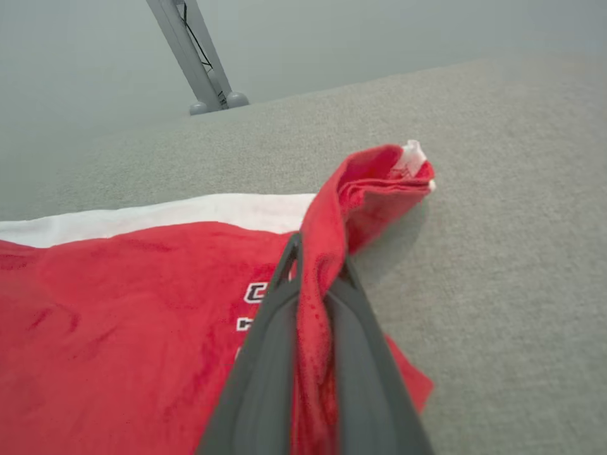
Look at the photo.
From the camera's viewpoint, the farther of point (343, 97) and point (423, 30) is point (423, 30).
Measured point to point, point (35, 142) and point (18, 70) are 0.158m apart.
Measured from the camera, point (35, 142) is 0.649m away.
Between point (28, 109) and point (173, 270), the greater distance from the camera belongs to point (28, 109).
The photo places point (18, 70) at a depth of 0.540m.
From point (173, 270) to point (343, 97) it is 0.211m.
The camera is separated from point (408, 95) by 0.260m.
